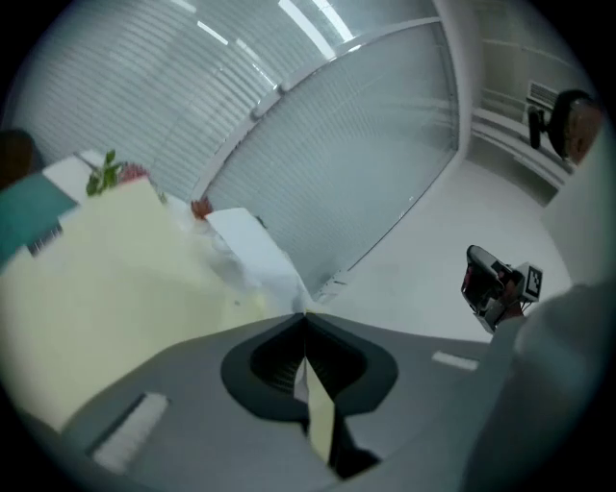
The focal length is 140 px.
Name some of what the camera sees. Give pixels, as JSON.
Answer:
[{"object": "folder", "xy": [107, 289]}, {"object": "sheet", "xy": [258, 255]}]

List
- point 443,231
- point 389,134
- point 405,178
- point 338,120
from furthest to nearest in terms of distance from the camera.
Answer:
point 443,231, point 405,178, point 389,134, point 338,120

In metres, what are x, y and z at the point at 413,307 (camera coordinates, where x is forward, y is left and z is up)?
(0.877, -0.765, -0.447)

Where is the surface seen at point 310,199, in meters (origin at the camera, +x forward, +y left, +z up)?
(0.582, -0.009, 0.192)

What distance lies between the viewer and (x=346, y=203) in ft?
2.224

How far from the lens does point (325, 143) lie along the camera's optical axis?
0.452 metres

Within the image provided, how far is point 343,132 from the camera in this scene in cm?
44.3

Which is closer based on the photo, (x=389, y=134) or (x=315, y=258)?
(x=389, y=134)

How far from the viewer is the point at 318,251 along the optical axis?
2.663ft

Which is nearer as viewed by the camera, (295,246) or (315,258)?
(295,246)

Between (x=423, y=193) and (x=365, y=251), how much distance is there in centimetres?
66.1

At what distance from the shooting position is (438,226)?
0.900 metres

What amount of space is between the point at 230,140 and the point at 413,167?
0.956 m

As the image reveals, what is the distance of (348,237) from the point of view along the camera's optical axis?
0.860 m

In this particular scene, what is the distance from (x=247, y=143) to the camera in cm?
35.7

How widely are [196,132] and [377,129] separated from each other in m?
0.650

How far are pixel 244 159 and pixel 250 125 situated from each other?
104mm

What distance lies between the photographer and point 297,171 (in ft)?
1.585
